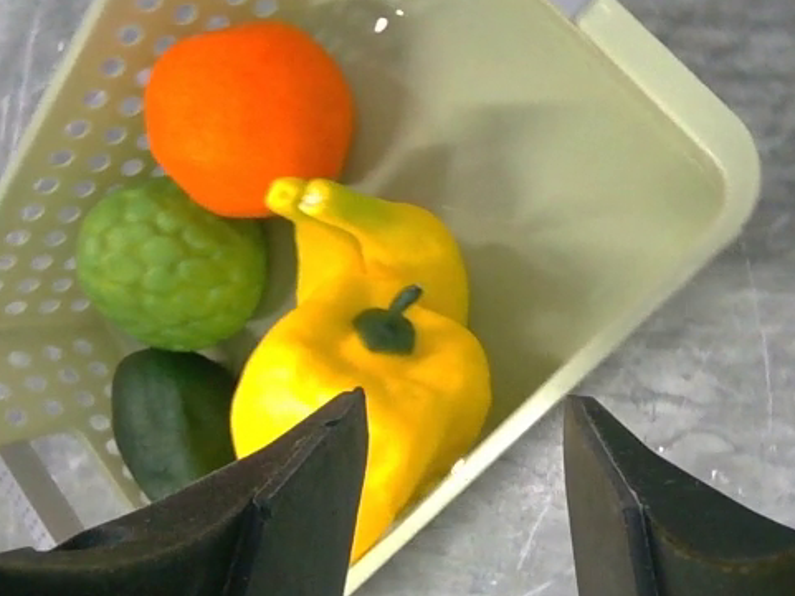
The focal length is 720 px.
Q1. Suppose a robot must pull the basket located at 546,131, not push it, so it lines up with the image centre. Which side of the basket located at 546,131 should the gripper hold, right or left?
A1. left

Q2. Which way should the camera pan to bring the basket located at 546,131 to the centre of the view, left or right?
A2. right

